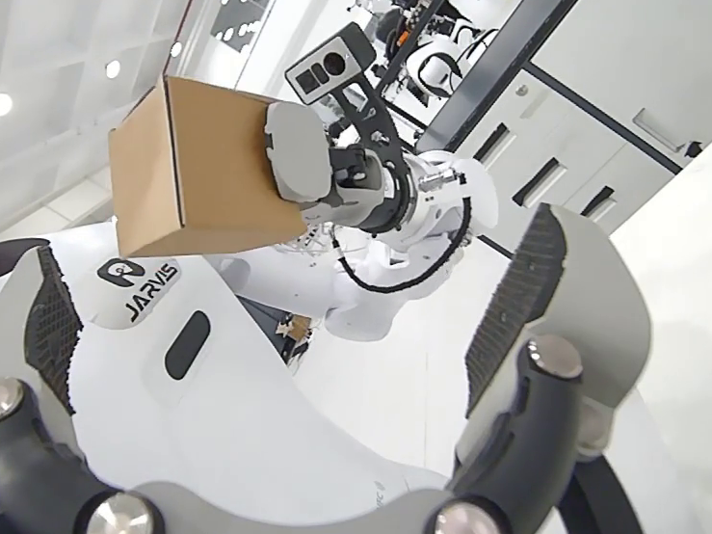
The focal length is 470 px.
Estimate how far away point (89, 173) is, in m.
6.518
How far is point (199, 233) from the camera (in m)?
0.230
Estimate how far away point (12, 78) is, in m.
4.543
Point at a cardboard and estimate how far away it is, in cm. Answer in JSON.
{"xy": [188, 156], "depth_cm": 22.7}
